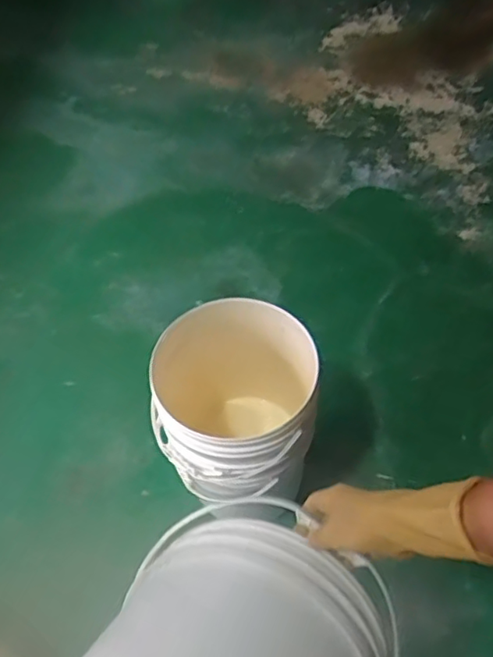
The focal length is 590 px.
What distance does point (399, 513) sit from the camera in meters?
0.55

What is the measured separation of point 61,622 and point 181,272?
1050 mm

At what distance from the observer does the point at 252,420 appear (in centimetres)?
152.3

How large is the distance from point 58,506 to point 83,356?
0.47 meters

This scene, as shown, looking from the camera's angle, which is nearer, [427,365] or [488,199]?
[427,365]

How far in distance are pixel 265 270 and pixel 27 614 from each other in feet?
3.92

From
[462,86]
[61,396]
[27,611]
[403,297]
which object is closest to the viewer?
[27,611]

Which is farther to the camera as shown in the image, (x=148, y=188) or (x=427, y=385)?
(x=148, y=188)

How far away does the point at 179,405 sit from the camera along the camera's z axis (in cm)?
145.2

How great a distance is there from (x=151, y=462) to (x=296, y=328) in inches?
24.86

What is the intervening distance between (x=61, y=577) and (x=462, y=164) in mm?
1905

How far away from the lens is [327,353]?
1695 millimetres

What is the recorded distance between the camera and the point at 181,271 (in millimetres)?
1908

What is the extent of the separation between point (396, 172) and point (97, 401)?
1.39 metres

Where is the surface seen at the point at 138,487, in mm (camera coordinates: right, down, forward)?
(-281, 413, 1520)

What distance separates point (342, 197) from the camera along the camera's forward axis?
2.17m

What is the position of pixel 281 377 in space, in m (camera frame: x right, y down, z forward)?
(0.086, 0.119, 1.420)

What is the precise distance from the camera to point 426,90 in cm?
233.3

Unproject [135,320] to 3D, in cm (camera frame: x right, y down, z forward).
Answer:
(-34.9, -2.5, 186.3)

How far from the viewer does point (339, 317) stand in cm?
175.9

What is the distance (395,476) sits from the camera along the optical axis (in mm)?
1509

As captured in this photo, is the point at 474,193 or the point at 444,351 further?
the point at 474,193

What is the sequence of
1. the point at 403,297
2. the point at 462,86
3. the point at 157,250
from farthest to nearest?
the point at 462,86, the point at 157,250, the point at 403,297
